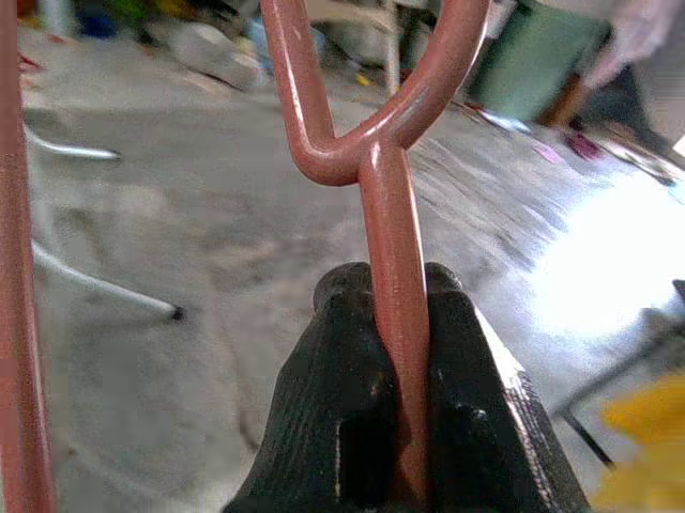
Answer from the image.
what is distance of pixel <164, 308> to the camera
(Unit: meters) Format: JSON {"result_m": 0.874}
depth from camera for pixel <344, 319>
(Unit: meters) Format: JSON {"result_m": 0.066}
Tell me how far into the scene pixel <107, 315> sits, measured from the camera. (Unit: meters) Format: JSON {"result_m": 0.870}
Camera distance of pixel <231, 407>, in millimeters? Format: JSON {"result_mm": 825}
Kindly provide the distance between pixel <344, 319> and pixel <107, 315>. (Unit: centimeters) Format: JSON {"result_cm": 93.9}
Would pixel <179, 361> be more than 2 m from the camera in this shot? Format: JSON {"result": false}
